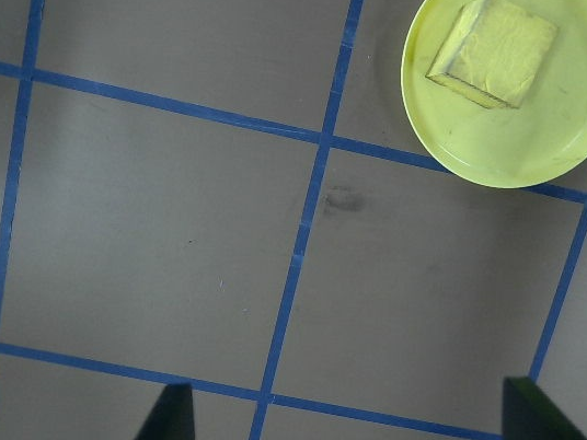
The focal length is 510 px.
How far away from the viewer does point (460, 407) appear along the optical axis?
0.472 m

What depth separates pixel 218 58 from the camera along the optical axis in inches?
15.82

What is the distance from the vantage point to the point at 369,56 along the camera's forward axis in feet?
1.322

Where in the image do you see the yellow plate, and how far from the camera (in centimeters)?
(565,138), 41.5 centimeters

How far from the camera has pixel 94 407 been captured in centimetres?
46.5

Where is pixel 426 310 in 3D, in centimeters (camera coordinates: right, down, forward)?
(11.8, 8.0, 45.0)

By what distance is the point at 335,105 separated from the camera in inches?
16.18

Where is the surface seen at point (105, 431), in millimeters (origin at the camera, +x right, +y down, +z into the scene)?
(-171, 193, 471)

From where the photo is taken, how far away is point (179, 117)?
41.1cm

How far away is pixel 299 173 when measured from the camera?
1.386 feet

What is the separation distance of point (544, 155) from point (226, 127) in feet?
0.875

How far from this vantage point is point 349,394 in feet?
1.532

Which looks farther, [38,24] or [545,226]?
[545,226]

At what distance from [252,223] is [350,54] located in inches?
6.36

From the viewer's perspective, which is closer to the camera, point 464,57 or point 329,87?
point 464,57

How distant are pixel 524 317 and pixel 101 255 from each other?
14.79 inches

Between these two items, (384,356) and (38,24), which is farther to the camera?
(384,356)

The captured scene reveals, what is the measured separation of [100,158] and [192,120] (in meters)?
0.082

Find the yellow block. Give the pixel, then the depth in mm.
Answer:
(492,48), 343 mm
